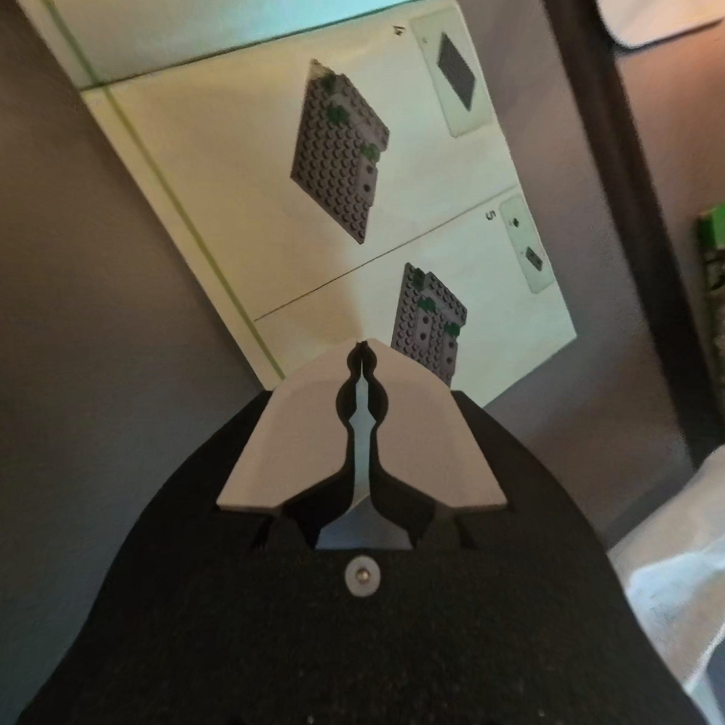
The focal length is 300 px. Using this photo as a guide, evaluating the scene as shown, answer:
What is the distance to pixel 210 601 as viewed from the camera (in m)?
0.047

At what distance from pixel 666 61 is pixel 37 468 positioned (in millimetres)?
429

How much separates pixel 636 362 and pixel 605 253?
80 mm

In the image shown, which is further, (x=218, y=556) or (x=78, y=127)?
(x=78, y=127)

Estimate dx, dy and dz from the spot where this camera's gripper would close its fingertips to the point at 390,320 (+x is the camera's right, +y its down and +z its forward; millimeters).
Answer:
(14, -13, 8)

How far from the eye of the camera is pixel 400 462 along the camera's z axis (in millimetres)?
73

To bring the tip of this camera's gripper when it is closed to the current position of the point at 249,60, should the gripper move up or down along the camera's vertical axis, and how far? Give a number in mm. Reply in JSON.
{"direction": "up", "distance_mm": 117}

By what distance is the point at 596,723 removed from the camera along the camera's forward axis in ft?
0.120

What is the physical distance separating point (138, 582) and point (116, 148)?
5.63 inches

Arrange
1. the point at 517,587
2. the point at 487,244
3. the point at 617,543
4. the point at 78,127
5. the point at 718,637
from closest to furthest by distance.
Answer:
1. the point at 517,587
2. the point at 78,127
3. the point at 487,244
4. the point at 617,543
5. the point at 718,637

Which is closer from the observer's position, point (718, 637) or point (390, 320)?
point (390, 320)

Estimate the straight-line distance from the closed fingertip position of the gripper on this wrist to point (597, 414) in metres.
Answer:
0.173

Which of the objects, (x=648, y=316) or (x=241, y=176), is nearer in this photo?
(x=241, y=176)

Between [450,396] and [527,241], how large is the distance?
0.447 ft

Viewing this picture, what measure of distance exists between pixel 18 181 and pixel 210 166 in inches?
2.54

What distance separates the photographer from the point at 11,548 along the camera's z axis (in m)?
0.111

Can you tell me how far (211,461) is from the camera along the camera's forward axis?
0.073 m

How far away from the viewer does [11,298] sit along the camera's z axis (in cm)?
10.9

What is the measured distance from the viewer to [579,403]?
0.198 metres

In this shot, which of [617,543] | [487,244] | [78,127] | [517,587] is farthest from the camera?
[617,543]

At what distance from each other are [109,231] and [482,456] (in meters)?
0.153

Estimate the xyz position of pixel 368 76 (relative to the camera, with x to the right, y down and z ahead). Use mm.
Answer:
(3, -134, 143)

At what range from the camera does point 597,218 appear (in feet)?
0.648

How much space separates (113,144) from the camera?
0.113 m

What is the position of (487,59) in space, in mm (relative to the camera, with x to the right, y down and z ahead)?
(68, -166, 167)

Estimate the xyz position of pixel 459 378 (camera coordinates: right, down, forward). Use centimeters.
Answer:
(5.3, 0.9, 16.7)

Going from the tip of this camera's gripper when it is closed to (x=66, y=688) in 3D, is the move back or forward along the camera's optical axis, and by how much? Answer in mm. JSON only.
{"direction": "back", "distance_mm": 103}
